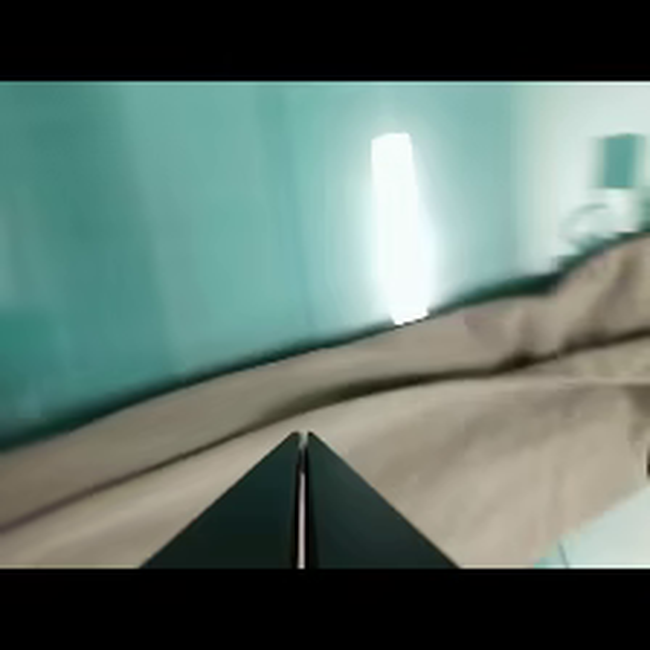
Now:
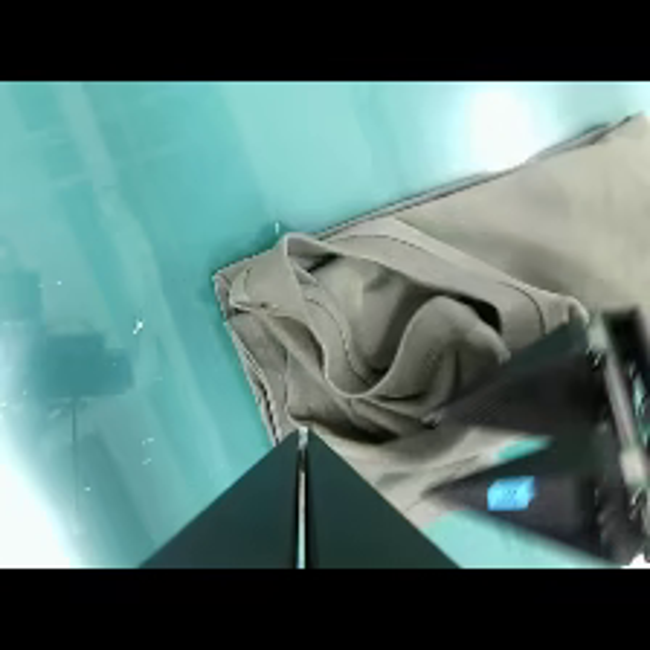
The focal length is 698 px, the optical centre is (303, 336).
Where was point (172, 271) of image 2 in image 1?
out of view
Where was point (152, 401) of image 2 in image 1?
out of view
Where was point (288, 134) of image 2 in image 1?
[94, 230]
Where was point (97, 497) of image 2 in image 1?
out of view
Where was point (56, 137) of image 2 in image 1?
out of view
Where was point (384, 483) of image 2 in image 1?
out of view
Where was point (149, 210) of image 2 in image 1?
out of view
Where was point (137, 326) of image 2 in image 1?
out of view
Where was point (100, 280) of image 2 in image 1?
out of view
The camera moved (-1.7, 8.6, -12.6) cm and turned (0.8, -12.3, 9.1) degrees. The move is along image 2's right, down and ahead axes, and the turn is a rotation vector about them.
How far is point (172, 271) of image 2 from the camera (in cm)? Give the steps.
In image 1: out of view, so can't triangulate
Estimated depth ≈ 37.7 cm
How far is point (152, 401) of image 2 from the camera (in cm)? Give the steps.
In image 1: out of view, so can't triangulate
Estimated depth ≈ 37.9 cm
